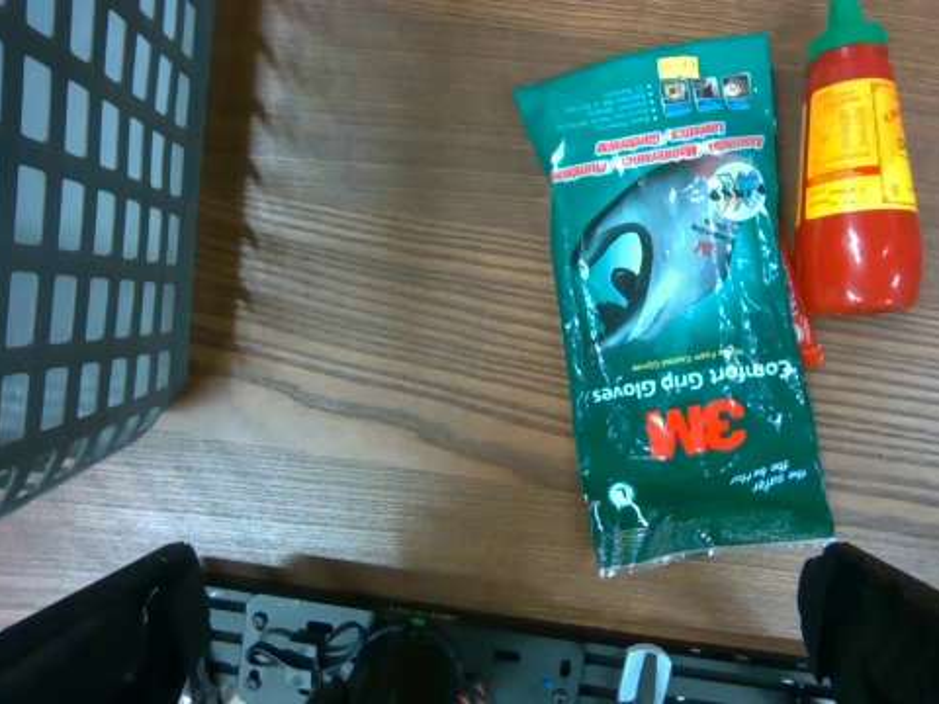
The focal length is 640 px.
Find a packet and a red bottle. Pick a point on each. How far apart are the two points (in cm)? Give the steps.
Packet: at (650, 126), depth ≈ 34.0 cm
Red bottle: at (857, 227), depth ≈ 32.3 cm
Gap across the image ≈ 11.8 cm
Depth gap = 34.0 - 32.3 = 1.7 cm
Straight-line distance = √(gap across the image² + depth gap²) = √(11.8² + 1.7²) = 11.9 cm
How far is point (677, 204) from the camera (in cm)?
34.6
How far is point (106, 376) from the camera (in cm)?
28.2
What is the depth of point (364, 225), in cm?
38.1
